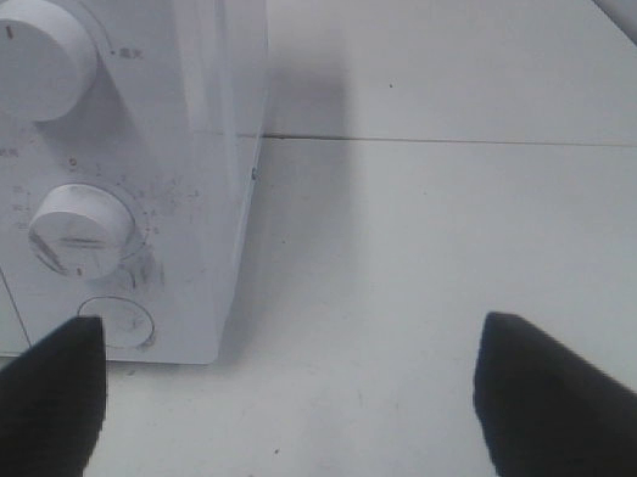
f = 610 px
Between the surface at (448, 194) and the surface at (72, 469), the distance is 0.387 metres.
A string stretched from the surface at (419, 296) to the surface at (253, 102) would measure 0.169 metres.
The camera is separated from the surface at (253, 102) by 0.411 metres.
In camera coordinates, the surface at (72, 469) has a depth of 0.104 metres.
